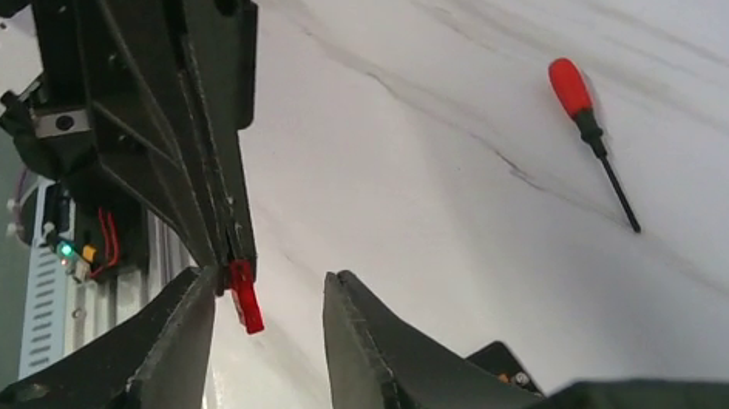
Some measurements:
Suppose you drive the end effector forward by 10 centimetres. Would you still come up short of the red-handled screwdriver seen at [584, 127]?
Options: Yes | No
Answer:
Yes
